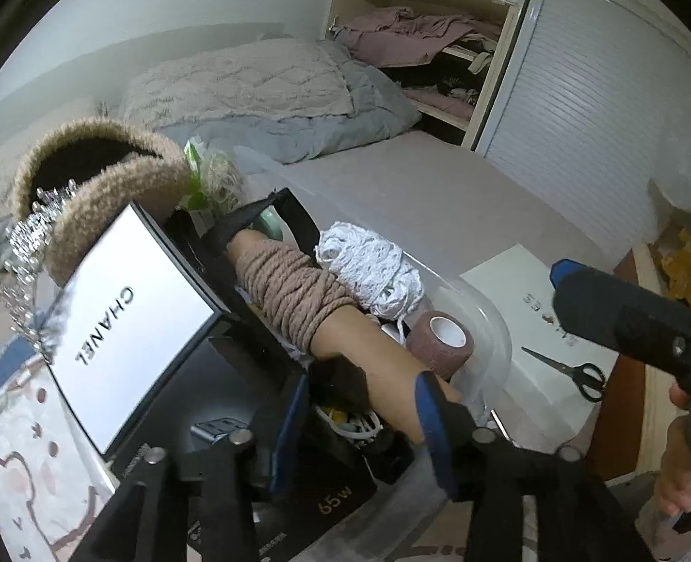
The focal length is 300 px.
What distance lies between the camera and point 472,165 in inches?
32.86

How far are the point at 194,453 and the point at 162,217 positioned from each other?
0.546ft

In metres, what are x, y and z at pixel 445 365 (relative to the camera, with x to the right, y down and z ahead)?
(0.063, 0.053, 0.176)

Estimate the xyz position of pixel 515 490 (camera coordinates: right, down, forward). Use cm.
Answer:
(4.0, 4.9, 4.9)

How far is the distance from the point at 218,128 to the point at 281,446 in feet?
2.448

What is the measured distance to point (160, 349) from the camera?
4.61 inches

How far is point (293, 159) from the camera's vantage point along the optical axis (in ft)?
2.378

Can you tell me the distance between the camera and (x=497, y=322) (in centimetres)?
18.3

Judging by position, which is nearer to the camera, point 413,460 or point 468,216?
point 413,460

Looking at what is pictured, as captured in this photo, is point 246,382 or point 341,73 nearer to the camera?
point 246,382

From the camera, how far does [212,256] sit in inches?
8.38

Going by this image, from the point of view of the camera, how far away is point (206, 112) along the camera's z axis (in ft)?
1.962

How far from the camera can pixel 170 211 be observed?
0.621 feet

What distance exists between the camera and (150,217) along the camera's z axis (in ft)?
0.456

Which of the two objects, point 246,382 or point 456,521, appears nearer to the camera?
point 246,382

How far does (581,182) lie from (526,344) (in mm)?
684
